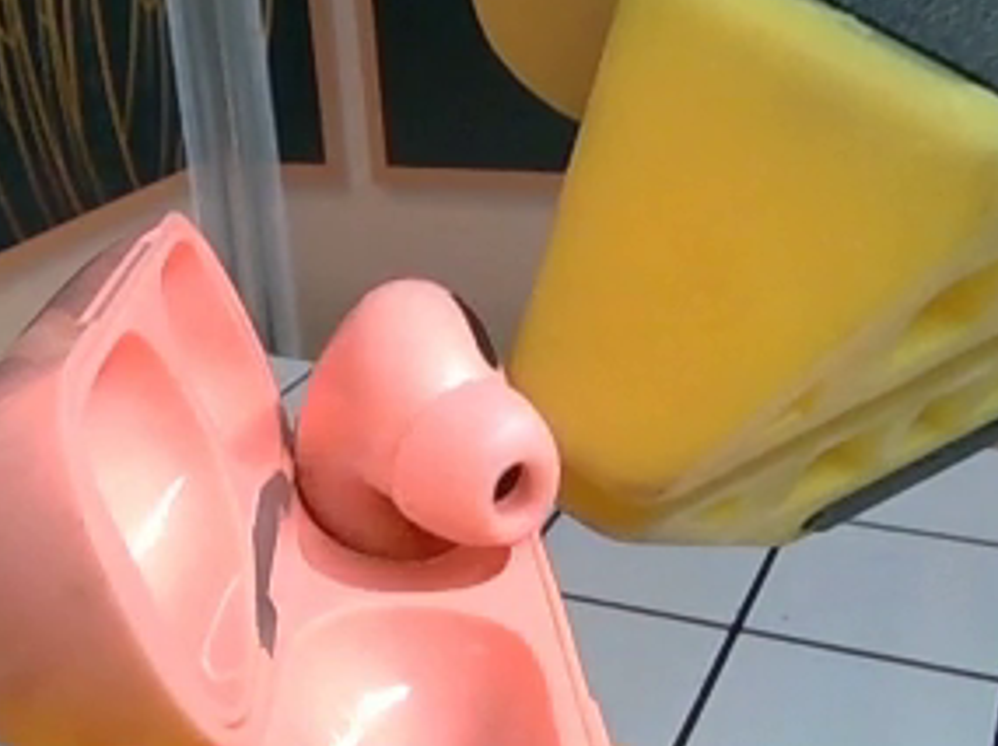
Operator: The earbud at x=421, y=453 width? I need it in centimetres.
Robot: Looks like 1.6 cm.
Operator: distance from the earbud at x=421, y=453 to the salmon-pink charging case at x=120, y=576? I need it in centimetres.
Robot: Looks like 3.4 cm.
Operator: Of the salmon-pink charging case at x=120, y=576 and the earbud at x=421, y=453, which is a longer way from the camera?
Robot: The more distant is the earbud.
